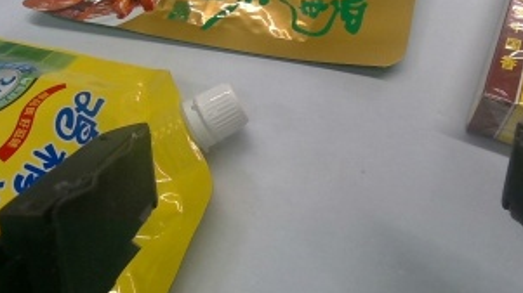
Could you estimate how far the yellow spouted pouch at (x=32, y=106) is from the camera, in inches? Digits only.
6
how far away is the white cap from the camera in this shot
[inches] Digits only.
6
